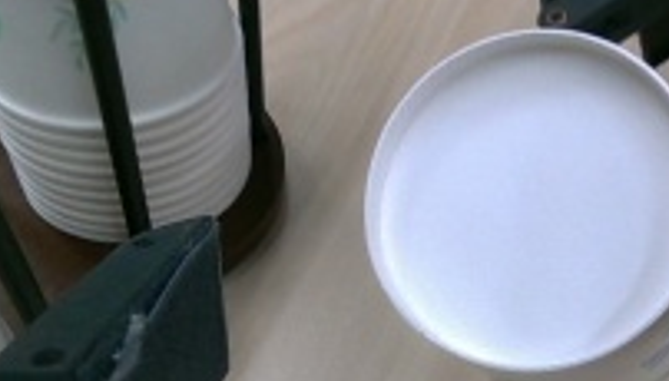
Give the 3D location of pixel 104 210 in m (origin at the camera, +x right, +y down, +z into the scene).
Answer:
(-0.066, 0.006, 0.218)

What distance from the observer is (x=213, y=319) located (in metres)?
0.094

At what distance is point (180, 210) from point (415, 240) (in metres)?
0.123

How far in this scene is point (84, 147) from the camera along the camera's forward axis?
0.197 metres

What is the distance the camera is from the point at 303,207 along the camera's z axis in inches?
10.24

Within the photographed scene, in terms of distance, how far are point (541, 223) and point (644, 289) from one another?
19 mm

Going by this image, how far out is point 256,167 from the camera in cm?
25.4

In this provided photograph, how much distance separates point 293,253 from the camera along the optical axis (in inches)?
9.68

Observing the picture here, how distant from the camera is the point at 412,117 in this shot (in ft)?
0.394

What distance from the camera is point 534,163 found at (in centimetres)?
11.2

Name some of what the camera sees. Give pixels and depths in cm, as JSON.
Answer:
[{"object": "cup", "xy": [544, 226], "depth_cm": 11.0}]

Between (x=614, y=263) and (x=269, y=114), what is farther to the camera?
(x=269, y=114)

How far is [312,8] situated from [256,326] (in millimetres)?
172

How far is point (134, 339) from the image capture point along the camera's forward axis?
7.3 cm

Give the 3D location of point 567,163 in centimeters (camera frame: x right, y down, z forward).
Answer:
(3.7, -0.4, 11.0)

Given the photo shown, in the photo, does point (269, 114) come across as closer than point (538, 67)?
No

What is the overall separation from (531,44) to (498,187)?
24mm

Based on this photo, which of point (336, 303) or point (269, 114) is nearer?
point (336, 303)
